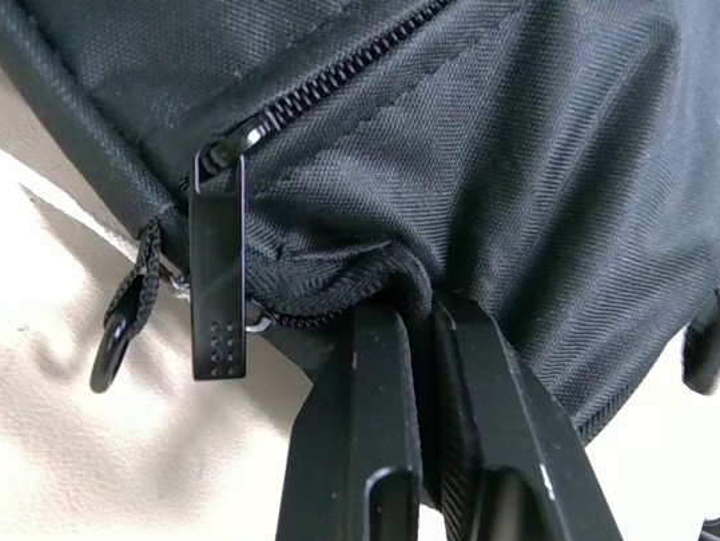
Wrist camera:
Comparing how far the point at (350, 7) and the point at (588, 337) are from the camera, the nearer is the point at (350, 7).
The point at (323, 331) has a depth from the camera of 8.5cm.
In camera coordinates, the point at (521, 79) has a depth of 9.1cm.
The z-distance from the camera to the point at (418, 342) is 8.3cm.
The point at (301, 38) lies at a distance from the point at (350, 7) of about 0.9cm.
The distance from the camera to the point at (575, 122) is 9.5cm.
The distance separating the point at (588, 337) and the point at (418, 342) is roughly 3.9cm.
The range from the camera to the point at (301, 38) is 7.8cm.
